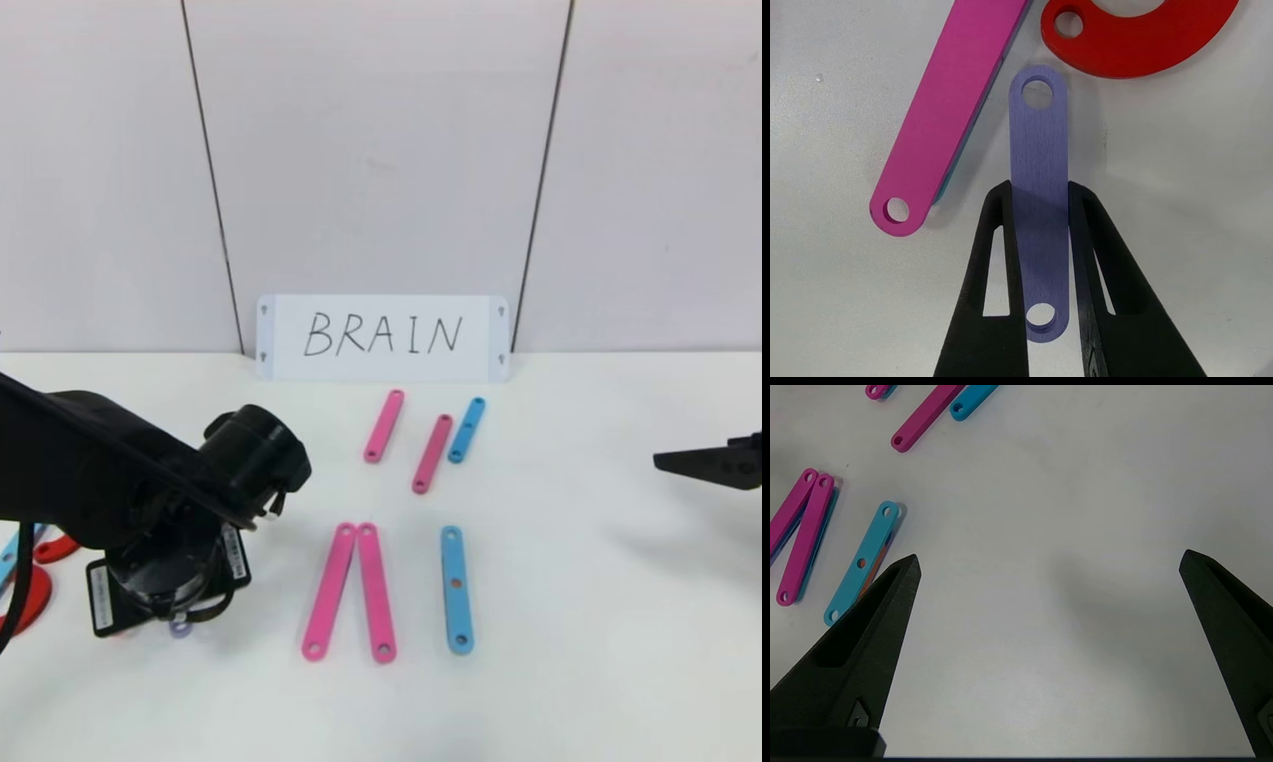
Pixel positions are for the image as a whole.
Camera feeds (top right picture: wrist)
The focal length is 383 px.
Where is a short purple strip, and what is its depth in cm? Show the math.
Pixel: (1038, 137)
Endpoints: (1038, 64), (1039, 342)
Size in pixels = √((1039 − 1038)² + (342 − 64)²) = 278 px
Real size ≈ 9.4 cm
Distance = focal length × real size ÷ size in pixels = 383 × 9.4 ÷ 278 = 13.0 cm
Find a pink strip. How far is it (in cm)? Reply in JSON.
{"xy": [952, 106], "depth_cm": 12.6}
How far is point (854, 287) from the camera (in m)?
0.157
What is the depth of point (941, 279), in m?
0.153
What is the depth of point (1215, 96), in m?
0.128
